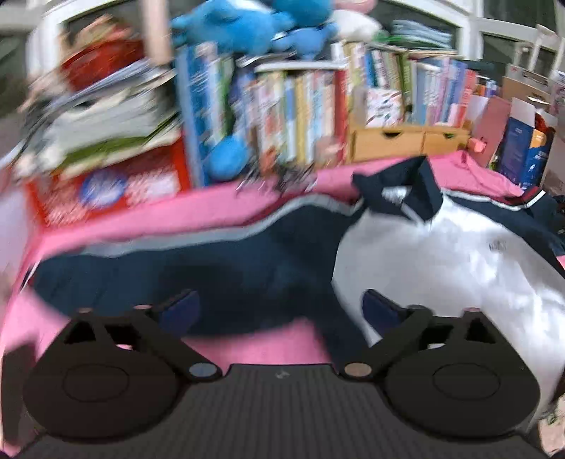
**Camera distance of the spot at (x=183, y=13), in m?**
0.391 meters

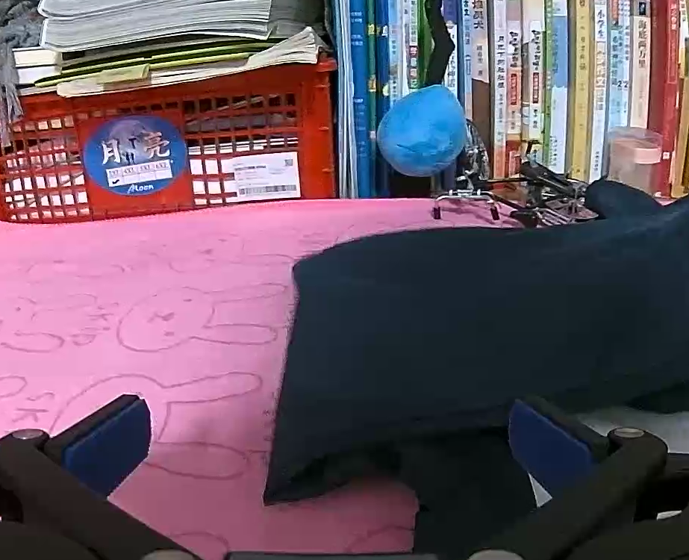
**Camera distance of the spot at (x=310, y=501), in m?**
0.199 meters

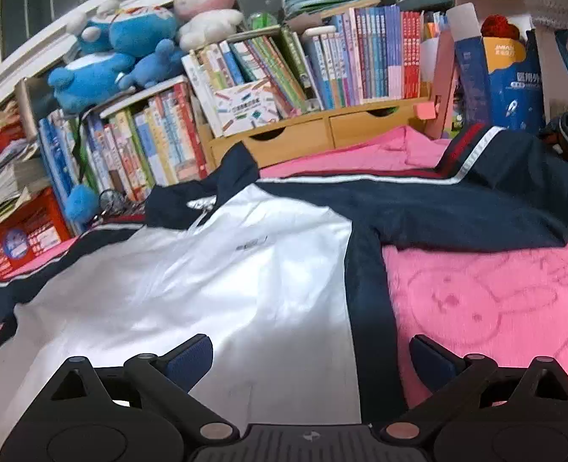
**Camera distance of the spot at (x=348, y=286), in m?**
0.208 meters

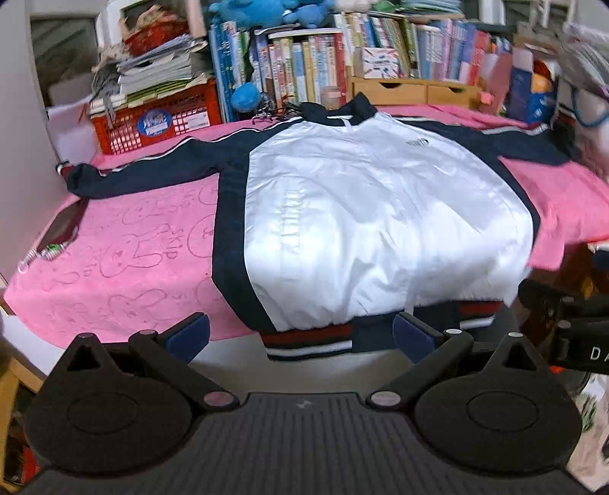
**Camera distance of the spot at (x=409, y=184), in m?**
0.337 meters

